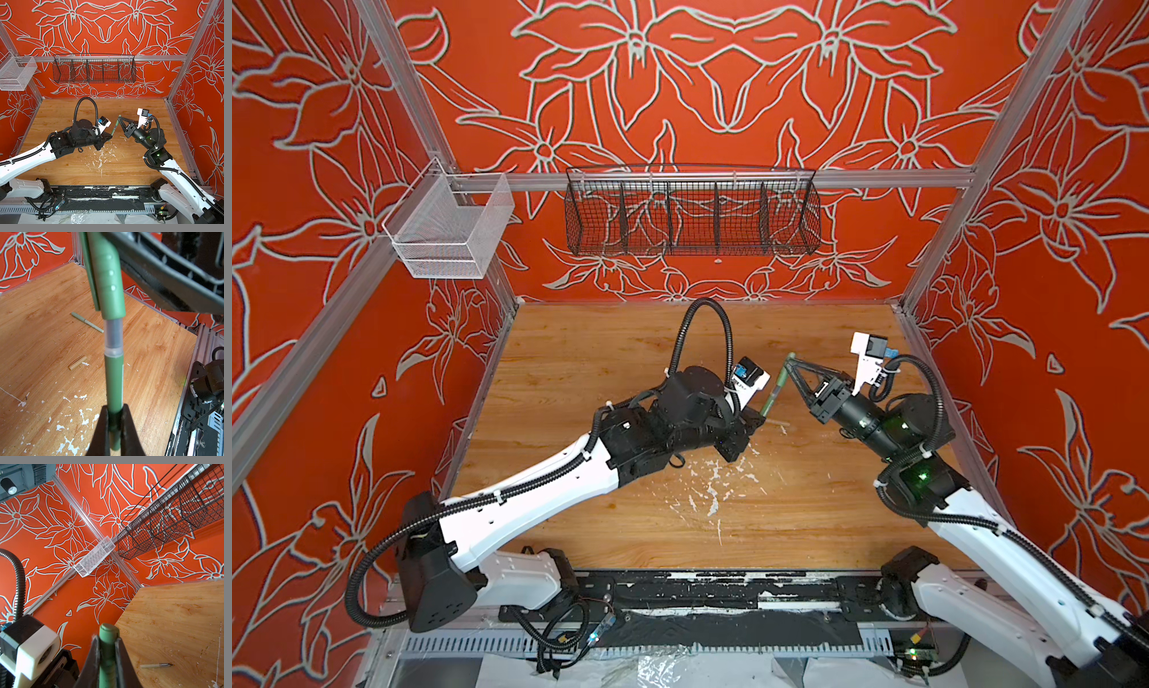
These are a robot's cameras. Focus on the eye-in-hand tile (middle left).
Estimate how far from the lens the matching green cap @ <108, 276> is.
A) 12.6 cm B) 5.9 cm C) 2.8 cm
B) 5.9 cm
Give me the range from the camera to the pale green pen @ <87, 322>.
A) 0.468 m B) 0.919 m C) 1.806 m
A) 0.468 m
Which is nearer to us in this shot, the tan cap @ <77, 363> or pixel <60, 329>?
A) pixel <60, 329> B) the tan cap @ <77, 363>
B) the tan cap @ <77, 363>
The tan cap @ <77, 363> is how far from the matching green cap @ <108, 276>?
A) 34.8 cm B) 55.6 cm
A) 34.8 cm
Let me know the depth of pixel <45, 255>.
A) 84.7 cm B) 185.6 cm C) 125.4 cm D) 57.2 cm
D) 57.2 cm
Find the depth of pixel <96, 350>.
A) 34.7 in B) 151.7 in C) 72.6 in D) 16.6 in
D) 16.6 in
